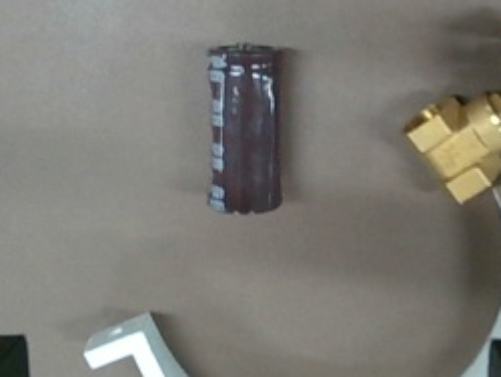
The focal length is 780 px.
In the image, the brass valve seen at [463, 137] is, relative to the dark brown electrolytic capacitor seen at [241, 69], on the right.
In this shot, the vertical image direction of the dark brown electrolytic capacitor with respect to the brass valve is up.
